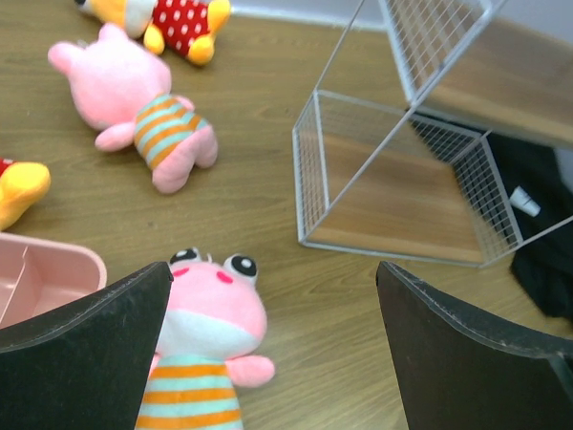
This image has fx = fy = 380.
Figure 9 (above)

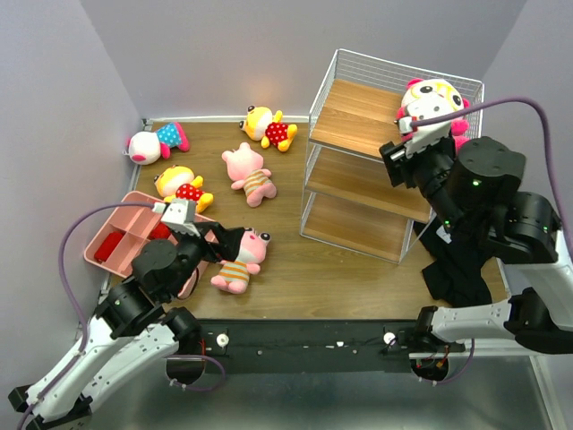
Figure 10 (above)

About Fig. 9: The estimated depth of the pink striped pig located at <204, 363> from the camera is 304 millimeters.
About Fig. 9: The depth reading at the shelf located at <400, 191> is 576 millimeters.
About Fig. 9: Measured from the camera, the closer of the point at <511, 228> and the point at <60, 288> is the point at <60, 288>.
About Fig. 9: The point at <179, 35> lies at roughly 540 millimeters from the camera.
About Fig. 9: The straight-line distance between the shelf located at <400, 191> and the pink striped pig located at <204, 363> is 398 millimeters.
